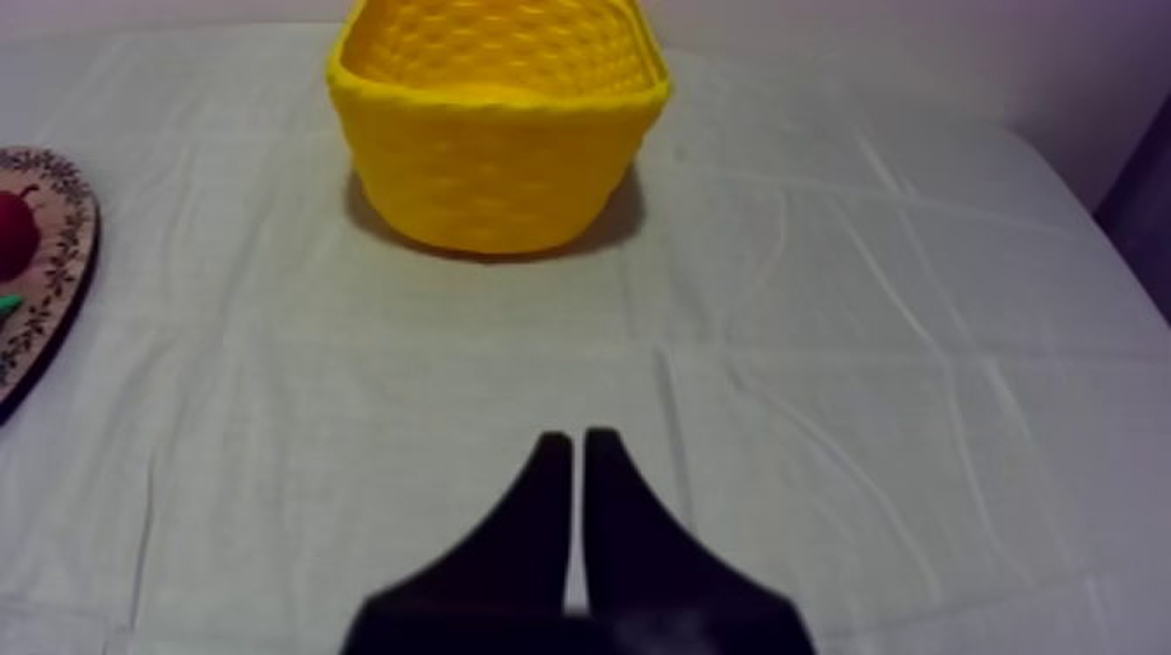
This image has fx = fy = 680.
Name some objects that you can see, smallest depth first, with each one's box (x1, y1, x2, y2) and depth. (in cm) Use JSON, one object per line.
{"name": "yellow woven basket", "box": [328, 0, 669, 254], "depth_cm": 30.2}
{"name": "floral patterned plate", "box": [0, 148, 99, 425], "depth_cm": 33.2}
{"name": "white tablecloth", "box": [0, 24, 1171, 655], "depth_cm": 39.6}

